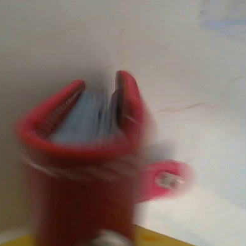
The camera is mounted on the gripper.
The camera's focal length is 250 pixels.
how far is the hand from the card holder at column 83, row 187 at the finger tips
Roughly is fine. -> The gap is 0.03 meters.
